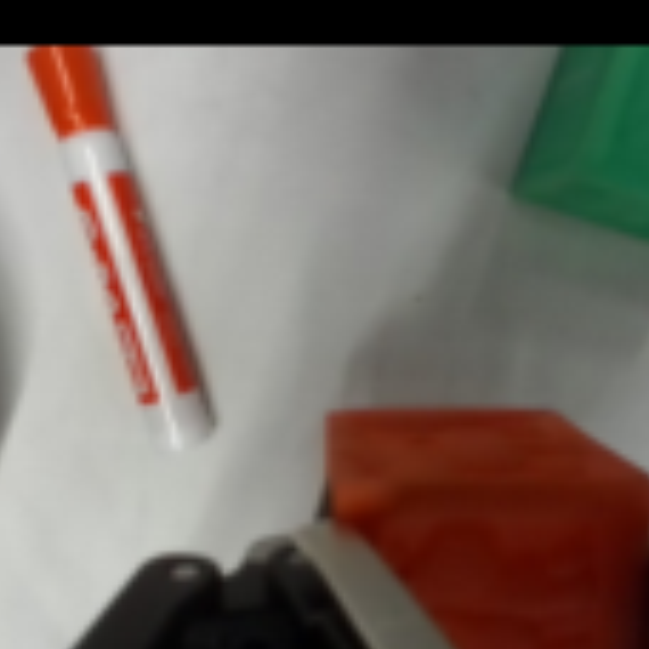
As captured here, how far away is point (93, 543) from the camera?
8.86 inches

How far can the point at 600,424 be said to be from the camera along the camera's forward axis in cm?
22.4

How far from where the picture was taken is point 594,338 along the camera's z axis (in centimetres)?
22.1

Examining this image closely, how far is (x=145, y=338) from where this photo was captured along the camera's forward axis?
203 mm

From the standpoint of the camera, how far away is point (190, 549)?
226 millimetres

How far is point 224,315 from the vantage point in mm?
219

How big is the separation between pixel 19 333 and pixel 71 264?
0.091ft

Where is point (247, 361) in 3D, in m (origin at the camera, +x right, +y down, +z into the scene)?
(-0.025, 0.012, 0.220)

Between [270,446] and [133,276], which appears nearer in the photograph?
[133,276]

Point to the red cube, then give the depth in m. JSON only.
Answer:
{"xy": [498, 532], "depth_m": 0.114}

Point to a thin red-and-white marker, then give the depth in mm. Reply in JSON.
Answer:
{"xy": [122, 236], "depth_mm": 201}

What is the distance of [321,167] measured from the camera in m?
0.215

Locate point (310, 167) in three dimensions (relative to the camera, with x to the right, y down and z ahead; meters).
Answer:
(-0.004, -0.046, 0.215)

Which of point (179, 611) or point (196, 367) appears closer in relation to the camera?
point (179, 611)

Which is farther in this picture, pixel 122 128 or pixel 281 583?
pixel 122 128

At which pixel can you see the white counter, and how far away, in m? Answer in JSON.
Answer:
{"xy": [333, 224], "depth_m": 0.217}

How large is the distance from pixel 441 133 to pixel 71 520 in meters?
0.171

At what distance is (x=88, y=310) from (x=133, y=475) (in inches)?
2.19

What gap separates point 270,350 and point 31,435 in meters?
0.083

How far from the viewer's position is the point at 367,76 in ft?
0.697
